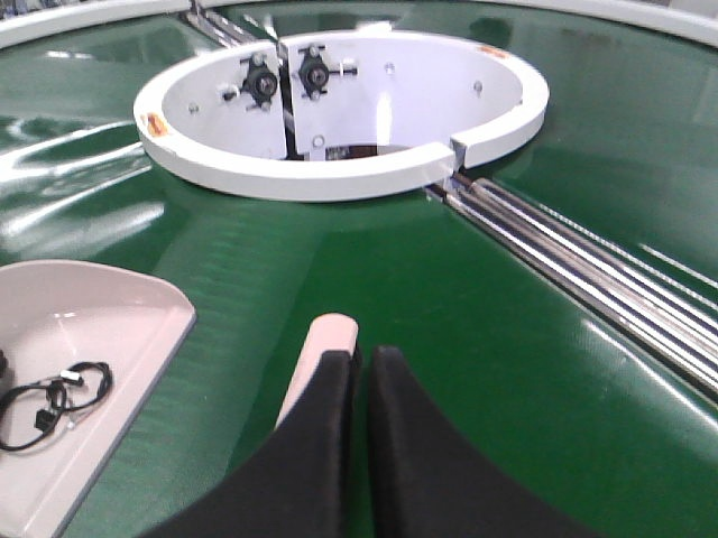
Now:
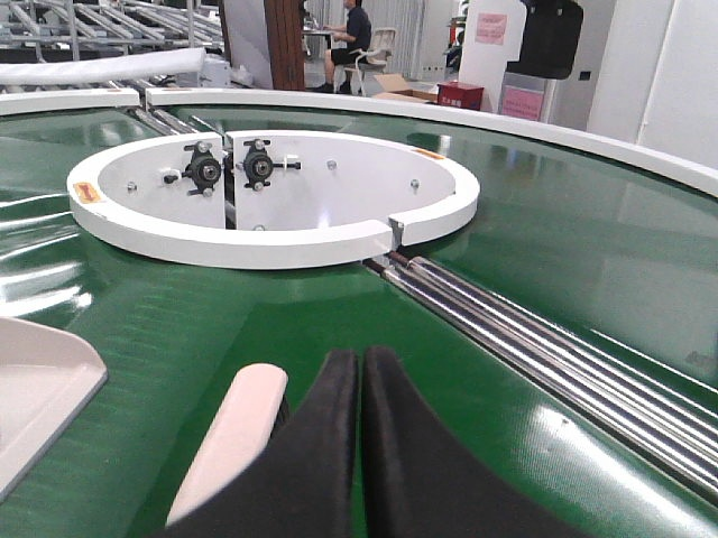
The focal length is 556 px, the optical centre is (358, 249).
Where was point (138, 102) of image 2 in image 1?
[188, 5]
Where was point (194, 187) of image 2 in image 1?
[253, 102]
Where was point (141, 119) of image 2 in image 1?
[193, 24]
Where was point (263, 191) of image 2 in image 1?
[320, 100]
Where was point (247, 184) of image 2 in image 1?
[304, 94]
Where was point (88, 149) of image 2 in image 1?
[147, 67]
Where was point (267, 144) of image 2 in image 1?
[322, 49]
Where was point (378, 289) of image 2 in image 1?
[441, 218]
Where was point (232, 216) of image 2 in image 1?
[291, 126]
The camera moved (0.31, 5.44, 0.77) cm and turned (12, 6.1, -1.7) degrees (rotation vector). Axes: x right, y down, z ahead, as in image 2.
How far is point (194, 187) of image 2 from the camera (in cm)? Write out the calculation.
In image 1: (253, 102)
Lens distortion: small
With the camera's turn undone = (253, 102) rotated by (-12, -6.1, 1.7) degrees = (197, 216)
Shift in y = 216 - 187 = 29 px
Pixels from centre = 216 - 249 = -33 px
Depth = (focal length * move down - pixels from centre * move ahead) / shift = (556 * 5.44 - (-33) * 0.77) / 29 = (3024.64 - (-25.41)) / 29 = 3050.05 / 29 = 105.2 cm
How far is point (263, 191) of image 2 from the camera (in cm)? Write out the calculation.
In image 1: (320, 100)
Lens distortion: small
With the camera's turn undone = (320, 100) rotated by (-12, -6.1, 1.7) degrees = (265, 217)
Shift in y = 217 - 191 = 26 px
Pixels from centre = 217 - 249 = -32 px
Depth = (focal length * move down - pixels from centre * move ahead) / shift = (556 * 5.44 - (-32) * 0.77) / 26 = (3024.64 - (-24.64)) / 26 = 3049.28 / 26 = 117.3 cm
